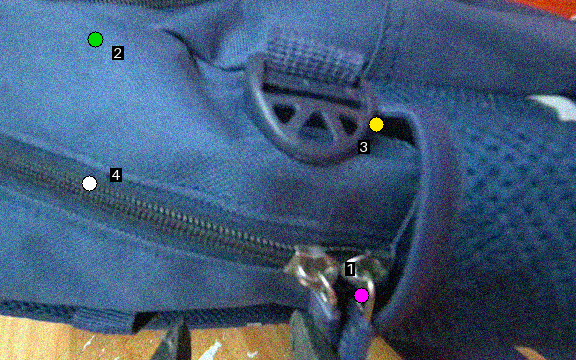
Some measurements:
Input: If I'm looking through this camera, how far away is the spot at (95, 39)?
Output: It's 8.5 cm away.
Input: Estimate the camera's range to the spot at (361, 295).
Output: 9.1 cm, roughly.
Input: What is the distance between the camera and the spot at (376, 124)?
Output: Its depth is about 9.1 cm.
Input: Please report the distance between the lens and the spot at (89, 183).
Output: 8.1 cm or so.
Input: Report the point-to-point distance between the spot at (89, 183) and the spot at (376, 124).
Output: About 9.0 cm.
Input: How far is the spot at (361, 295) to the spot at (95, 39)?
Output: The distance is about 11.5 cm.
